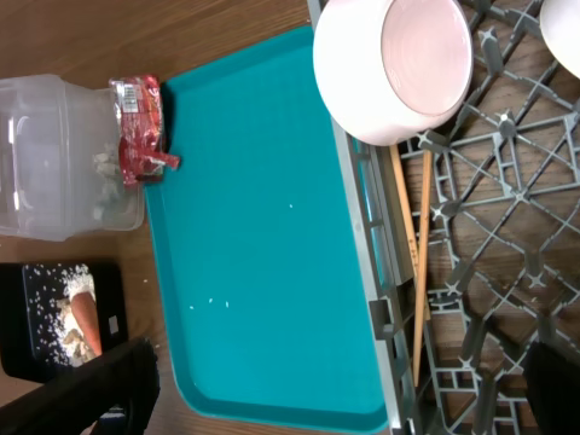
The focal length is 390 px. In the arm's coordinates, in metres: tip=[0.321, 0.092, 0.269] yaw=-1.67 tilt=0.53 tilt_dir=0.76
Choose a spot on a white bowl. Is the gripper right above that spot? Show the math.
White bowl: pixel (392, 44)
Where the gripper would land: (469, 230)
Gap right in the picture ≈ -0.036 m
Gap up in the picture ≈ 0.125 m
Picture right, in the arm's axes = (cos(yaw), sin(yaw)) = (cos(-1.67), sin(-1.67)) = (-0.099, -0.995)
Picture up, in the arm's axes = (-sin(yaw), cos(yaw)) = (0.995, -0.099)
Move = gap right * picture right + gap up * picture up = -0.036 * (-0.099, -0.995) + 0.125 * (0.995, -0.099) = (0.128, 0.023) m
Target = tip + move = (0.321, 0.092) + (0.128, 0.023) = (0.449, 0.115) m
Length of the move = sqrt(0.128^2 + 0.023^2) = 0.130 m
Lined up (within 0.02 m)? 0.130 >= 0.02, so no
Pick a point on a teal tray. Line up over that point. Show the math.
Teal tray: pixel (266, 313)
Where the gripper would land: (469, 230)
Gap right in the picture ≈ -0.217 m
Gap up in the picture ≈ -0.108 m
Picture right, in the arm's axes = (cos(yaw), sin(yaw)) = (cos(-1.67), sin(-1.67)) = (-0.099, -0.995)
Picture up, in the arm's axes = (-sin(yaw), cos(yaw)) = (0.995, -0.099)
Move = gap right * picture right + gap up * picture up = -0.217 * (-0.099, -0.995) + (-0.108) * (0.995, -0.099) = (-0.086, 0.227) m
Target = tip + move = (0.321, 0.092) + (-0.086, 0.227) = (0.235, 0.319) m
Length of the move = sqrt((-0.086)^2 + 0.227^2) = 0.243 m
Lined up to begin with (within 0.02 m)? 0.243 >= 0.02, so no
